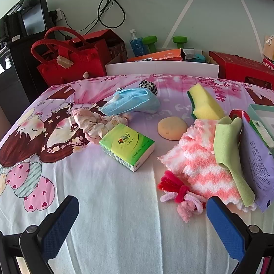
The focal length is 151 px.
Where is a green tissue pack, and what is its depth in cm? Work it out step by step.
Location: (127, 146)
Edges: (113, 158), (136, 131)
Size in pixels = sqrt((136 - 113)^2 + (158 - 131)^2) = 35 px
Real size: about 4.9 cm
Distance = focal length * real size / size in pixels = 151 * 4.9 / 35 = 21.1 cm
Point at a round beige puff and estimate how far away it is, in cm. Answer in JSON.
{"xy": [172, 131], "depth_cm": 22.5}
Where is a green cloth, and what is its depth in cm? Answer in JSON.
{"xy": [230, 154], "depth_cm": 11.6}
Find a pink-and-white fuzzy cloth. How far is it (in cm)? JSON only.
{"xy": [201, 163], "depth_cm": 15.0}
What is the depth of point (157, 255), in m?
0.12
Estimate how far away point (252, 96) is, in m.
0.32
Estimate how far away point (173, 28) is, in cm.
54.6
